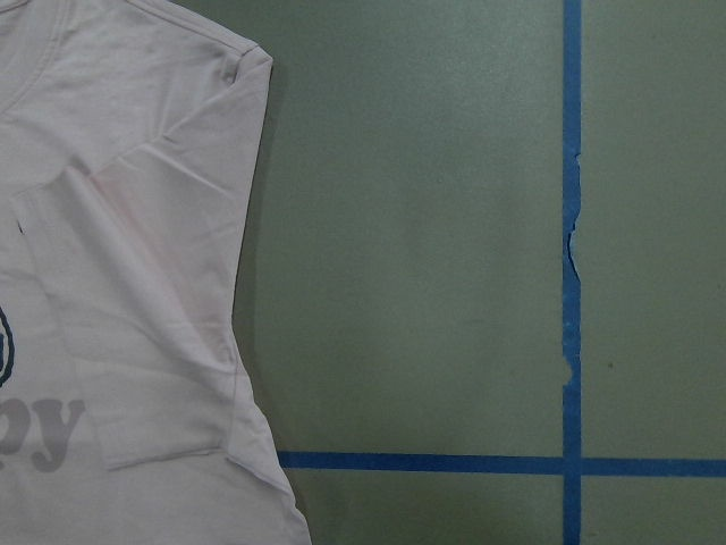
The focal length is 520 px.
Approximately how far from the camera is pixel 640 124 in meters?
0.296

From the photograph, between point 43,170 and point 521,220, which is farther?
point 43,170

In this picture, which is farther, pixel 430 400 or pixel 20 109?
pixel 20 109

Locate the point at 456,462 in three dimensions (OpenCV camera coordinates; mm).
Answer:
(52, 109, 298)

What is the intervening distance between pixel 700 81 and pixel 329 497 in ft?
1.041

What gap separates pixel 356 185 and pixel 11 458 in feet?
0.870

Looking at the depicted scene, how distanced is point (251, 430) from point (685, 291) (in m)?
0.255

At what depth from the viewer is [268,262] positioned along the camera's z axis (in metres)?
0.310

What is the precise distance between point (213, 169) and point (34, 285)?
0.131 metres

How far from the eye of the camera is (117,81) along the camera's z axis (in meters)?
0.319

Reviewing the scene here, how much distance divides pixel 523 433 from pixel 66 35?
1.190 feet

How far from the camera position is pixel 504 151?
0.989 feet

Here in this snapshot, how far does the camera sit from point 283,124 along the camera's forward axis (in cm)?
31.2

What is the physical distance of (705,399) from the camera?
0.289 m

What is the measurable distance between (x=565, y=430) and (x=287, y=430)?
15.8cm

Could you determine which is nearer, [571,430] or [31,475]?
[571,430]

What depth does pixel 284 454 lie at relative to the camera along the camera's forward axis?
306 millimetres

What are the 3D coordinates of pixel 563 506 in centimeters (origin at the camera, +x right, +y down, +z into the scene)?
(11.1, 13.2, 29.3)

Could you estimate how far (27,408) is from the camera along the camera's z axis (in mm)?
316

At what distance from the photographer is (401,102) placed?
307 millimetres

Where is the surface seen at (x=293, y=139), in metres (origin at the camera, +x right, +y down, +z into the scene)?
(-0.042, -0.078, 0.311)
